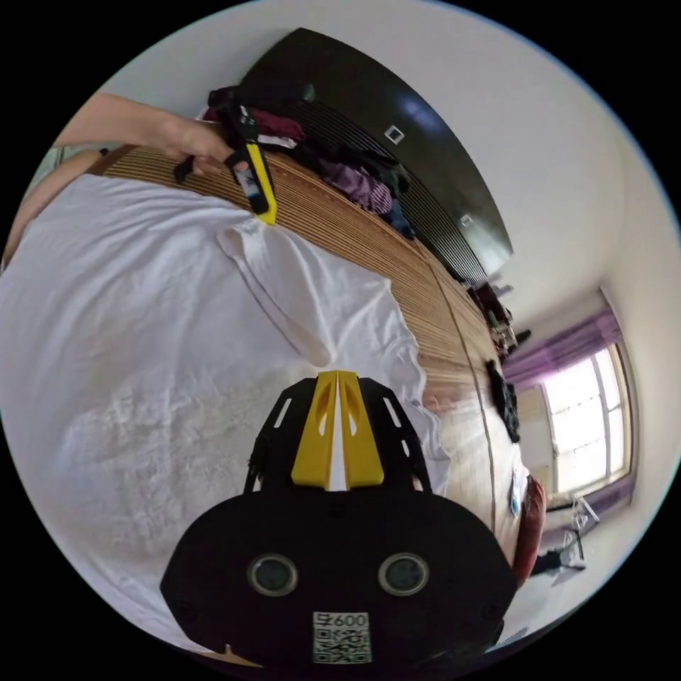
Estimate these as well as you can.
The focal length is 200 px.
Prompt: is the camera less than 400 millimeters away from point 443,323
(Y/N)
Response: N

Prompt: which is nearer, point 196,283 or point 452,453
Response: point 196,283

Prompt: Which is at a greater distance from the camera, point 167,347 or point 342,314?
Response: point 342,314

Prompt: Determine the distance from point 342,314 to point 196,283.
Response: 232 millimeters

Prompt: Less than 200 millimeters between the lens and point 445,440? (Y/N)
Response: N

